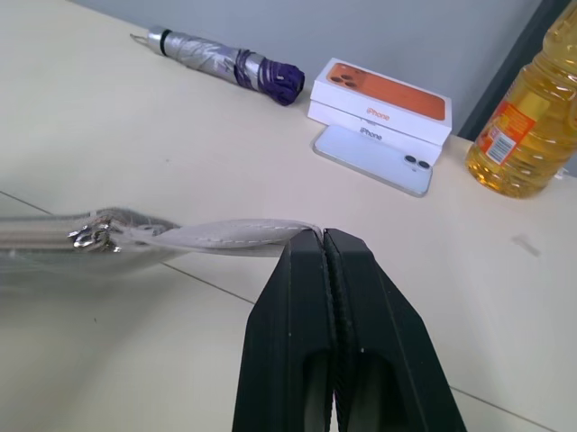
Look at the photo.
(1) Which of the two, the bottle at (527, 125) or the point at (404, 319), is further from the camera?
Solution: the bottle at (527, 125)
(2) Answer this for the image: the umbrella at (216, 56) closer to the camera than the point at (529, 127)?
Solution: no
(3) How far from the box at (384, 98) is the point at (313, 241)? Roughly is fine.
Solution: approx. 44 cm
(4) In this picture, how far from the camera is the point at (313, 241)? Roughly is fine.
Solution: approx. 9 cm
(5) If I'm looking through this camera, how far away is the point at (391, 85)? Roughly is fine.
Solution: approx. 50 cm
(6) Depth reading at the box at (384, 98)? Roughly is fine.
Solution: approx. 47 cm
